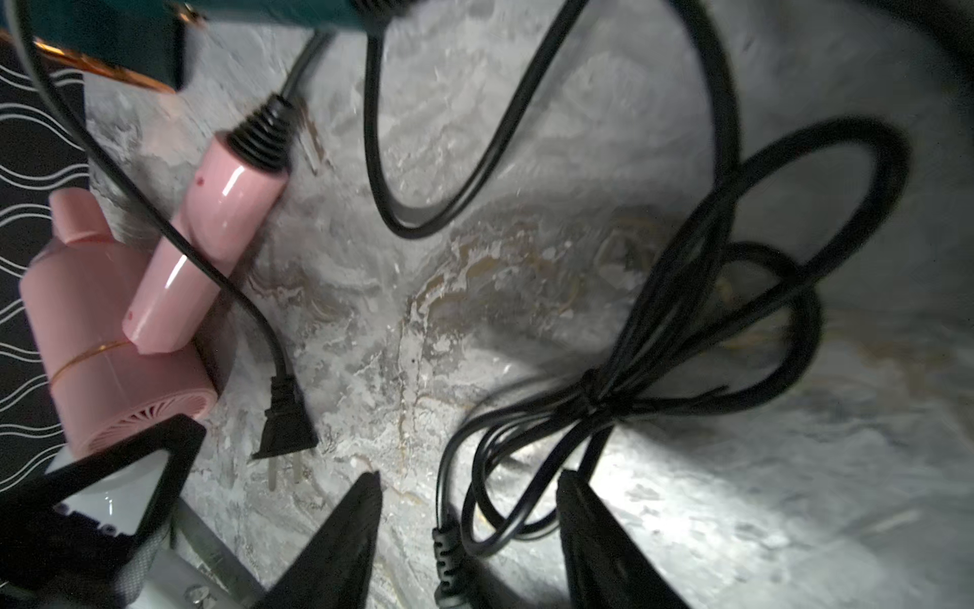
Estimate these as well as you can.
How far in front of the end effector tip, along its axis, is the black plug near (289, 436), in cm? 6.4 centimeters
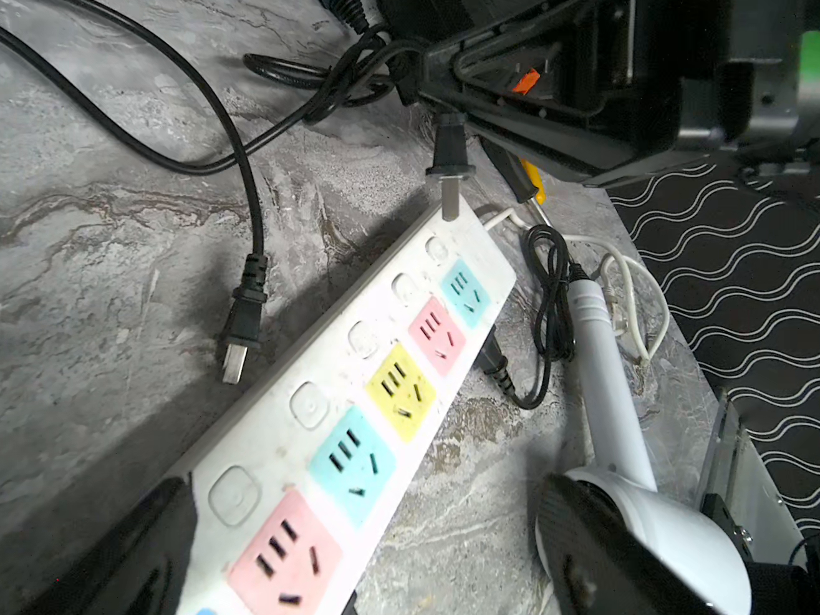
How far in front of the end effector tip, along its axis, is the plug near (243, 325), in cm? 8.6 centimeters
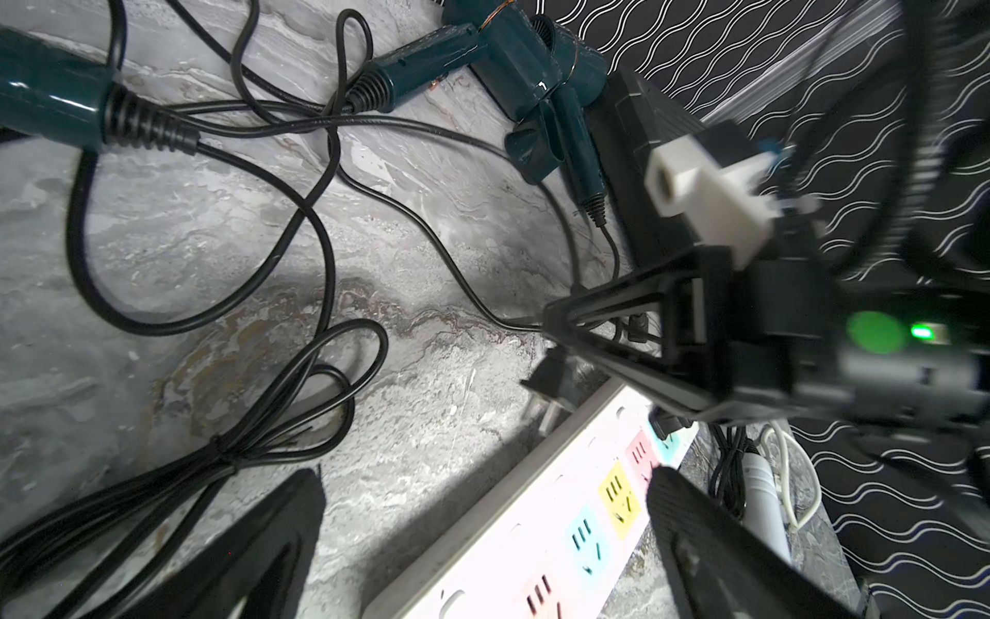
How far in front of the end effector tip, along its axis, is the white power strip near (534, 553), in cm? 4.1 centimeters
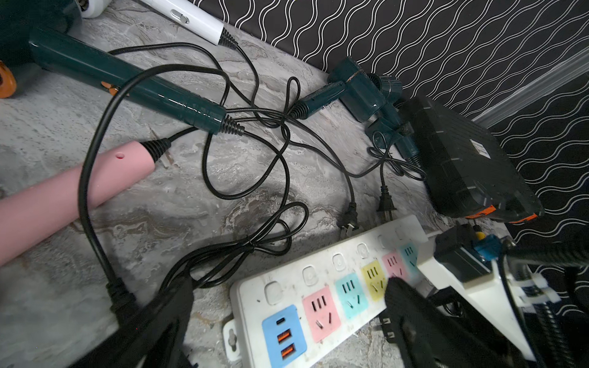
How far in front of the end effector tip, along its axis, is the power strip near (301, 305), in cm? 5.5 centimeters
